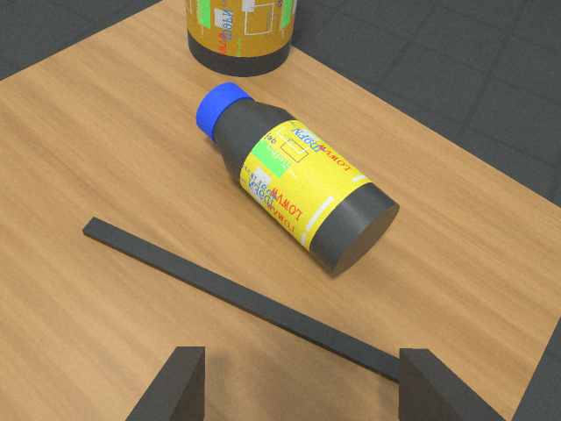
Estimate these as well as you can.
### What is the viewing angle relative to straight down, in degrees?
35 deg

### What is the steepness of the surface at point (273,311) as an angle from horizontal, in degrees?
0 deg

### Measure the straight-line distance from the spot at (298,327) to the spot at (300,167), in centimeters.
6.9 centimetres

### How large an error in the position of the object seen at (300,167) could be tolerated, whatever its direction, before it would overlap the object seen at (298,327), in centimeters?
2.1 centimetres

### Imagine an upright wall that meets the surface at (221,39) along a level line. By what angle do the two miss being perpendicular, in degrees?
90 deg

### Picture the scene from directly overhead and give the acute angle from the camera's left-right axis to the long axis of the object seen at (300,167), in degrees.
47 deg

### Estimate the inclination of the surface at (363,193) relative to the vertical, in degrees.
82 deg

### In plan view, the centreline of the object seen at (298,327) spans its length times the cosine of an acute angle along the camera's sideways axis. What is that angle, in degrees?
24 deg

